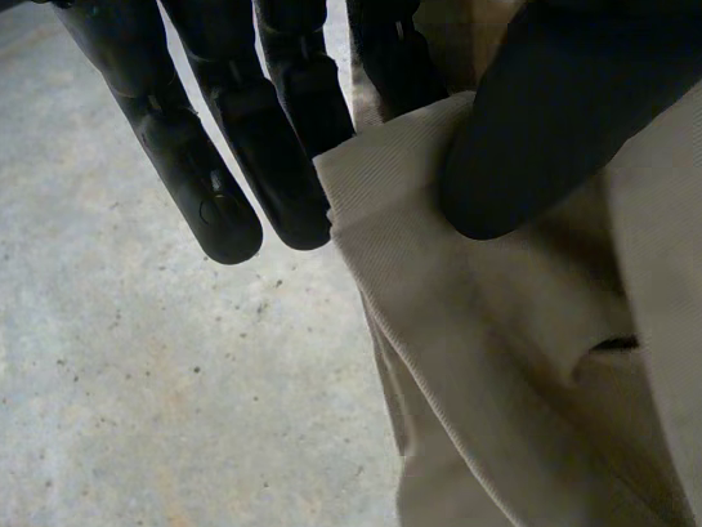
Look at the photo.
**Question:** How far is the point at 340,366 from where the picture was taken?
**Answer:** It's about 58.2 centimeters away.

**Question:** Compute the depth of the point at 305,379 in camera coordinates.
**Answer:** That's 58.1 centimeters.

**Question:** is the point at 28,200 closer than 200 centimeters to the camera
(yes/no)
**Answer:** yes

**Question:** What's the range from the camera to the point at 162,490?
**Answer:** Somewhere near 54.6 centimeters.

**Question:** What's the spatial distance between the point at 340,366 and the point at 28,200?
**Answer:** My estimate is 58.0 centimeters.

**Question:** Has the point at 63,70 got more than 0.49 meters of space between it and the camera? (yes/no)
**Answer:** yes

